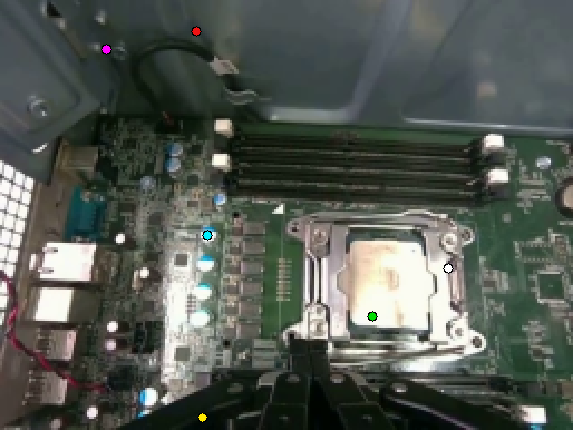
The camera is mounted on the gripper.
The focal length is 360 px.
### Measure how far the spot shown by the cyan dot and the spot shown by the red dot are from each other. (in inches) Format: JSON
{"answer_in": 3.6}

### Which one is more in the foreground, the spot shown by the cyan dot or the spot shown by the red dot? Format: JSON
{"answer": "spot shown by the red dot"}

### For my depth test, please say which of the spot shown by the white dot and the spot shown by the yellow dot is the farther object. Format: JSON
{"answer": "spot shown by the white dot"}

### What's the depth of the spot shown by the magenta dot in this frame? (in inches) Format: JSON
{"answer_in": 5.8}

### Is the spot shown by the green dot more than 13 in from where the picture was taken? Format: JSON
{"answer": false}

